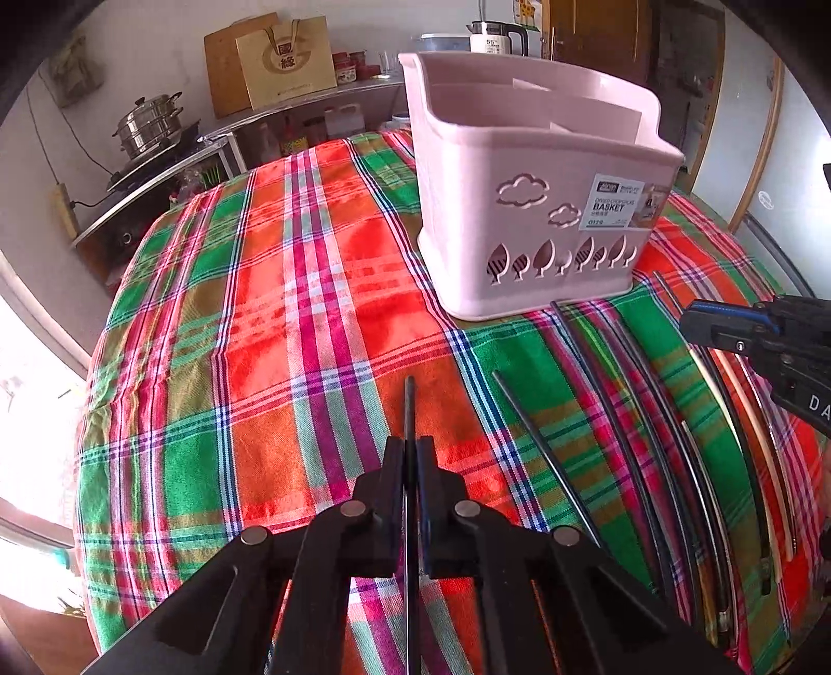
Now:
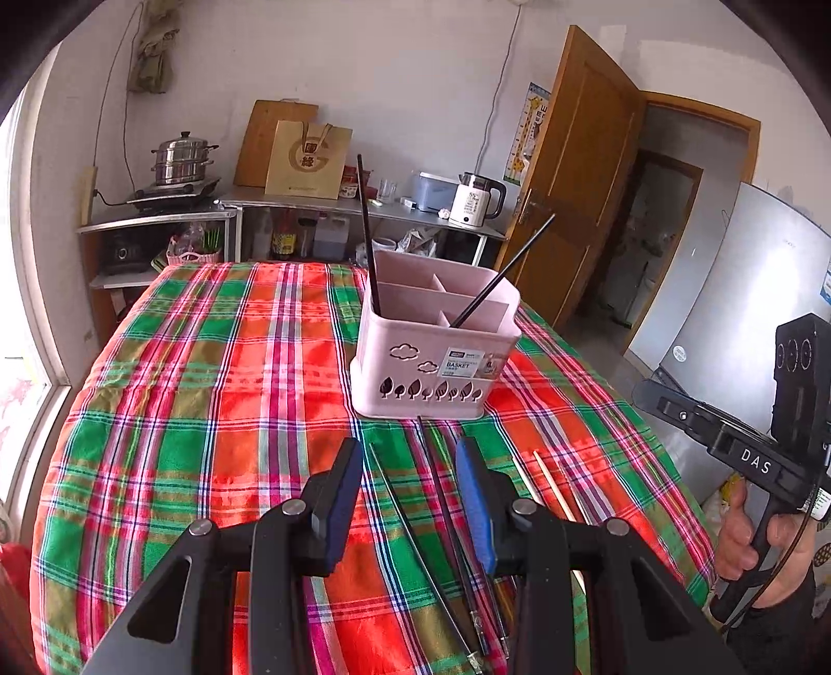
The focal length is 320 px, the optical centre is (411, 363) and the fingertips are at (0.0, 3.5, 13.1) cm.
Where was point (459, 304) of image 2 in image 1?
[573, 112]
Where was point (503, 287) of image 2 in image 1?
[621, 87]
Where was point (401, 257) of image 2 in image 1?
[456, 57]
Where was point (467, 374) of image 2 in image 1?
[620, 221]
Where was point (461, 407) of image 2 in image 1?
[609, 277]
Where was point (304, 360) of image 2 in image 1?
[343, 256]
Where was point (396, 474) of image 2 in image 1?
[551, 419]
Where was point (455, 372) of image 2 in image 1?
[605, 220]
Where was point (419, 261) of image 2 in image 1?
[483, 60]
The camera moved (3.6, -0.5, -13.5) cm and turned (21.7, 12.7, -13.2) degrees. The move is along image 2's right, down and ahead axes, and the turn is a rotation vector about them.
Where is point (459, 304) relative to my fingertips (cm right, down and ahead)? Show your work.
Same point in image 1: (573, 112)
Lens distortion: too large to triangulate
Depth ≈ 31.2 cm
Right of the camera ≈ 4.8 cm
Down from the camera ≈ -5.9 cm
From the fingertips = (right, down, depth) - fingertips = (4.8, -5.9, 31.2) - (0.0, 3.5, 13.1) = (4.8, -9.4, 18.1) cm
If I closed now, would that point be between the fingertips? no
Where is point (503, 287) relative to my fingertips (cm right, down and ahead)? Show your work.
Same point in image 1: (621, 87)
Lens distortion: too large to triangulate
Depth ≈ 33.3 cm
Right of the camera ≈ 10.1 cm
Down from the camera ≈ -8.3 cm
From the fingertips = (right, down, depth) - fingertips = (10.1, -8.3, 33.3) - (0.0, 3.5, 13.1) = (10.1, -11.8, 20.2) cm
If I closed now, would that point be between the fingertips? no
